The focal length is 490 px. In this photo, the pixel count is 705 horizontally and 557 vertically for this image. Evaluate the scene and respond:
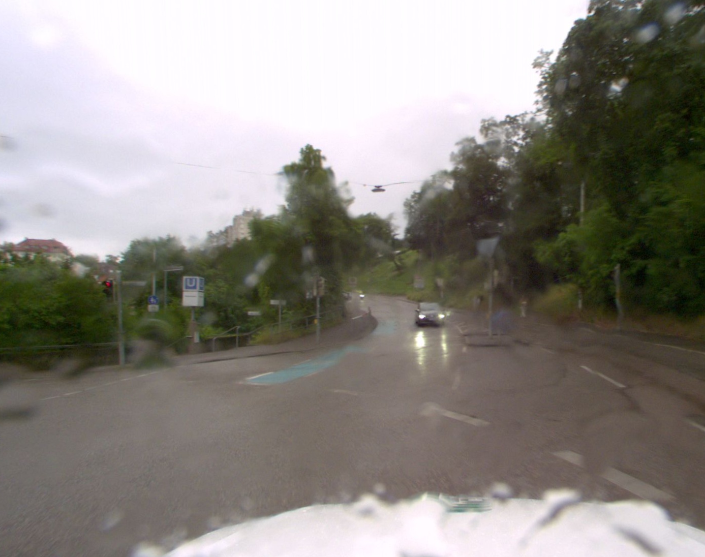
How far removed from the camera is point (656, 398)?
7091 millimetres

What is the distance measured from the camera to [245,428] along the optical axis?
23.3 ft

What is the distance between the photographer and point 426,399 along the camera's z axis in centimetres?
827

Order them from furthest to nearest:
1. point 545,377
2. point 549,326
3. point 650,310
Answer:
1. point 549,326
2. point 650,310
3. point 545,377

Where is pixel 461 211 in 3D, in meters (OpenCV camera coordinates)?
(10.77, -6.30, 46.60)

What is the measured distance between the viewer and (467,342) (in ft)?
63.2

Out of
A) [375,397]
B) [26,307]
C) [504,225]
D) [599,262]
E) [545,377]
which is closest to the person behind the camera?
[375,397]

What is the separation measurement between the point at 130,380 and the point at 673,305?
21.2 m

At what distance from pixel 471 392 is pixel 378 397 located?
1702mm

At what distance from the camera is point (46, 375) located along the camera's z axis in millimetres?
17619

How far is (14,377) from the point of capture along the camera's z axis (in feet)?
57.4

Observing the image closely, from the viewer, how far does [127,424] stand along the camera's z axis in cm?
804

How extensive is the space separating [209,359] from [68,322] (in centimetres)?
718

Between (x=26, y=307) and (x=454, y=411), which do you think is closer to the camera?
(x=454, y=411)

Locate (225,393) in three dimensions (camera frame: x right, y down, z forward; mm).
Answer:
(-2465, 2340, 10632)

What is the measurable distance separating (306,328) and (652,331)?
700 inches

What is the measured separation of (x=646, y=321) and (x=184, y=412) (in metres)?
22.2

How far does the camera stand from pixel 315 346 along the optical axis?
2206 centimetres

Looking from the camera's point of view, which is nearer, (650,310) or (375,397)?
(375,397)

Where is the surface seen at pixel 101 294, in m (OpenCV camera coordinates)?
(-10.01, 0.74, 22.78)

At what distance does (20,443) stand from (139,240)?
74478 mm

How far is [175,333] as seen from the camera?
2785 cm
